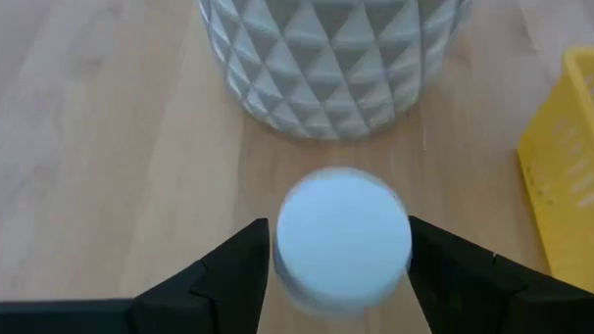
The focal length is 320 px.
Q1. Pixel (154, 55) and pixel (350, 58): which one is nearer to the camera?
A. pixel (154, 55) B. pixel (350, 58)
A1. B

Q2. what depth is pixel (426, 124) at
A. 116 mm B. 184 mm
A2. B

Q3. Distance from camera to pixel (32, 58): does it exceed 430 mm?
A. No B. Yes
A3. A

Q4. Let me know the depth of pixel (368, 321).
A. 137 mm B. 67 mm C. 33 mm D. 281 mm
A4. A

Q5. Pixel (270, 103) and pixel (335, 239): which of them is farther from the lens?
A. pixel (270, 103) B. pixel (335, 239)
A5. A

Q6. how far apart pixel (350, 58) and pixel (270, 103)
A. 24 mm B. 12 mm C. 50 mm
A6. C

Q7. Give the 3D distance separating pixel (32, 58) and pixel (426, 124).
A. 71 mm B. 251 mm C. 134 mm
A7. B

